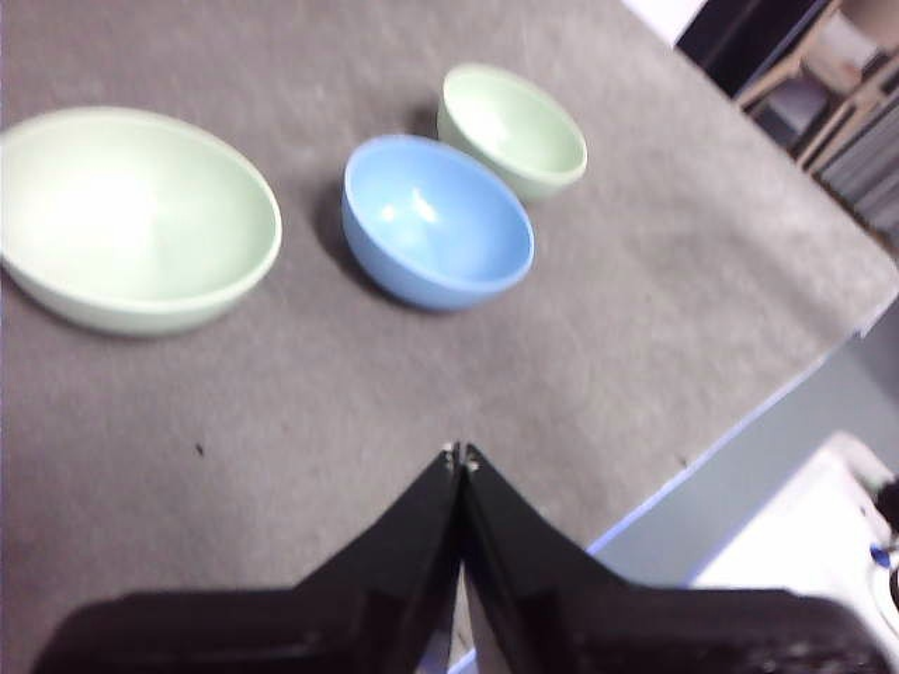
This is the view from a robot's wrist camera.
the blue bowl at x=436, y=228 forward separation from fingertips along the gripper's pointing direction:
36.5 centimeters
TCP lateral offset to the blue bowl at x=436, y=228:
1.8 centimeters to the left
